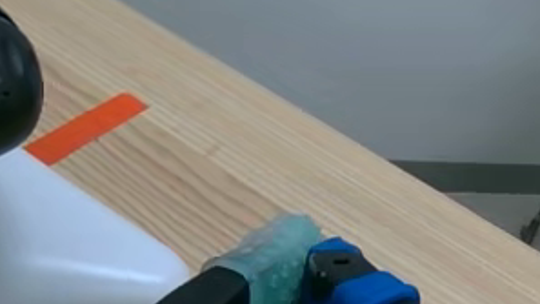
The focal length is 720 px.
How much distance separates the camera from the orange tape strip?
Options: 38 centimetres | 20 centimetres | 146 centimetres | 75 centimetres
38 centimetres
